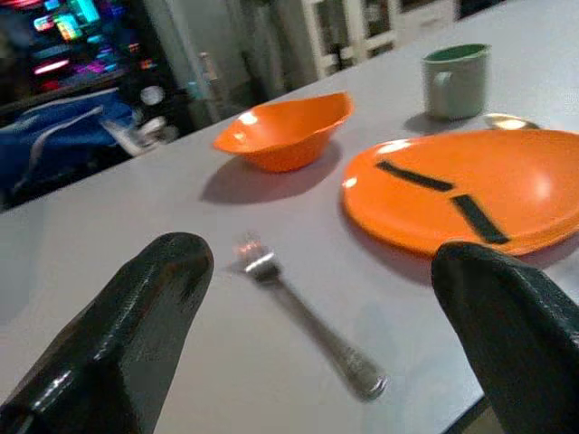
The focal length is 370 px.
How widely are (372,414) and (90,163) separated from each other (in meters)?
0.783

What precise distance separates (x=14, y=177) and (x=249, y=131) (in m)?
0.528

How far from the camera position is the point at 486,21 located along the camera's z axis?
0.904 metres

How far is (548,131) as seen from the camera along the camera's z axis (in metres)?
0.376

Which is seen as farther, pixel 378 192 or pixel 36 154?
pixel 36 154

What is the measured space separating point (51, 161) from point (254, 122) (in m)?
0.467

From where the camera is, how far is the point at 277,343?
0.254 meters

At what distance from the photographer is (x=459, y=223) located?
0.302 metres

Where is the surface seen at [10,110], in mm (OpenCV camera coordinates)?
(-739, -276, 952)

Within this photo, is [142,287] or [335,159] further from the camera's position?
[335,159]

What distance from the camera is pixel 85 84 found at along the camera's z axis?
0.959 m

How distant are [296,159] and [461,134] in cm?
19.7

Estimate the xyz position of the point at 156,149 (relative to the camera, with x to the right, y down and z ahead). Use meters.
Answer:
(-0.278, -0.135, 0.739)

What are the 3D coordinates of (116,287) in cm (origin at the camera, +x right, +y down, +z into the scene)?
(-3.3, 1.3, 6.9)

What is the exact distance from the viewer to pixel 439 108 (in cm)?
47.9

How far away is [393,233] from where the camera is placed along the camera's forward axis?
304 mm

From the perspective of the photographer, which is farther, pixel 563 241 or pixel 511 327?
pixel 563 241

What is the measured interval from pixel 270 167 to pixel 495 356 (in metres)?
0.412

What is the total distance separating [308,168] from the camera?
1.553ft

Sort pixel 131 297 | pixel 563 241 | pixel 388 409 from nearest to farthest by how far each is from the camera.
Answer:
pixel 131 297 → pixel 388 409 → pixel 563 241

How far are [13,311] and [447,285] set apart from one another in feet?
1.439

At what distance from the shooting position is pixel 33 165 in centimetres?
72.1

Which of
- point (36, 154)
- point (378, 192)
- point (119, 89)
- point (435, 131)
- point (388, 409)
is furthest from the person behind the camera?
point (119, 89)
